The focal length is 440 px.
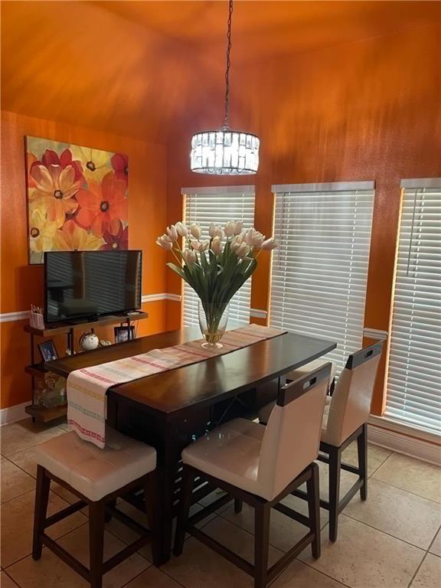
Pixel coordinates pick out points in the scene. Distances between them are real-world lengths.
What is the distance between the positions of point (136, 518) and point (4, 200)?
2.49 metres

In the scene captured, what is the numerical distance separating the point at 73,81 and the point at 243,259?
2.09 meters

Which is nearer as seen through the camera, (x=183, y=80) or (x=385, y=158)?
(x=385, y=158)

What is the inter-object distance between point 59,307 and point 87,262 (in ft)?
1.50

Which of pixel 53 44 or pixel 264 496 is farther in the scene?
pixel 53 44

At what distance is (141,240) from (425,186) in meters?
2.73

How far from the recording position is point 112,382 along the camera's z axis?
2.04 m

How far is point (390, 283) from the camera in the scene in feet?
10.8

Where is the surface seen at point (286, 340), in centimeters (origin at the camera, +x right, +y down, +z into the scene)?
(45, 32, 299)

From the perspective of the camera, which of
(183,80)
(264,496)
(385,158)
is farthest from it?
(183,80)

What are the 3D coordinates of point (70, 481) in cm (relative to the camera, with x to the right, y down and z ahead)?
(-66, 83, 193)

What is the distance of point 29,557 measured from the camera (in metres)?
2.19

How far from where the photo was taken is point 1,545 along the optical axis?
2273mm

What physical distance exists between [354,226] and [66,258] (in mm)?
2324

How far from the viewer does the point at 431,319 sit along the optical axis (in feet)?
10.3

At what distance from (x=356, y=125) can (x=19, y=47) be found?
2.44 metres

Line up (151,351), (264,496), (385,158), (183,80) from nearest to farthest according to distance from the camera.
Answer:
(264,496)
(151,351)
(385,158)
(183,80)

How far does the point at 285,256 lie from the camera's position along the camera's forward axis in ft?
12.8

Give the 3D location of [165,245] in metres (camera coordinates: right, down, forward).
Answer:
(-0.32, -0.29, 2.57)

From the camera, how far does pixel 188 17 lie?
298cm

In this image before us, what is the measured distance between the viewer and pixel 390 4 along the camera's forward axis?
2725 millimetres

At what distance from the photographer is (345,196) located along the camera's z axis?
3477 millimetres

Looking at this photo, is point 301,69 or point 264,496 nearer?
point 264,496
